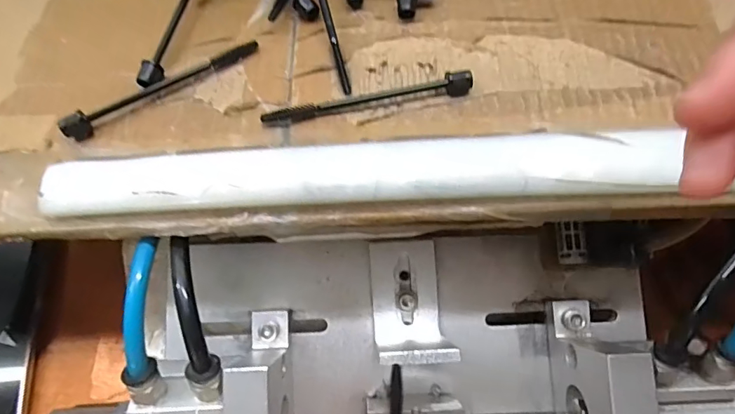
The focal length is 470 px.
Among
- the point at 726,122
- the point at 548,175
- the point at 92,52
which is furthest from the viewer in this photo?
the point at 92,52

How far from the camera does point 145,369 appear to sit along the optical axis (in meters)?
0.20

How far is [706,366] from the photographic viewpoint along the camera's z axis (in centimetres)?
21.2

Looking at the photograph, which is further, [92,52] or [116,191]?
[92,52]

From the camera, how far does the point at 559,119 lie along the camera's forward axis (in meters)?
0.21

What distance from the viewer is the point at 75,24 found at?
25.7cm

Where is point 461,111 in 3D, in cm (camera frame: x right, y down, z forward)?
(4.4, -4.5, 22.1)

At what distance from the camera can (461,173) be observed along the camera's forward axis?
19.2cm

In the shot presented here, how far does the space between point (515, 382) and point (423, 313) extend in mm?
65

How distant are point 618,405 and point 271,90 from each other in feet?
0.70

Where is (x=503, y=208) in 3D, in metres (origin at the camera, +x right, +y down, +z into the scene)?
(0.058, 0.001, 0.199)

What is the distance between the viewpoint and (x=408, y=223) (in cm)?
20.4

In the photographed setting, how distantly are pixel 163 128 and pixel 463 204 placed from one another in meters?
0.15

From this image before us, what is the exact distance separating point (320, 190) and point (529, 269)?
0.483ft

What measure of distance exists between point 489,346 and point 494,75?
0.15 m

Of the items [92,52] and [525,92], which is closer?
[525,92]

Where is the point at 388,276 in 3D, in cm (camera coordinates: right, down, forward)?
(1.2, 4.0, 26.9)

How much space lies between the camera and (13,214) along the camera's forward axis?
209 mm

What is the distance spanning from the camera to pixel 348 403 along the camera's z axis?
264 millimetres

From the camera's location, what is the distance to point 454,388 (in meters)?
0.27

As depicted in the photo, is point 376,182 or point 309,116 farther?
point 309,116

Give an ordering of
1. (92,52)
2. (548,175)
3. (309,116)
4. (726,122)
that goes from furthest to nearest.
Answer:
(92,52) > (309,116) > (548,175) > (726,122)

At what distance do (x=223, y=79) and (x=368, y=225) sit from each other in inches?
4.25
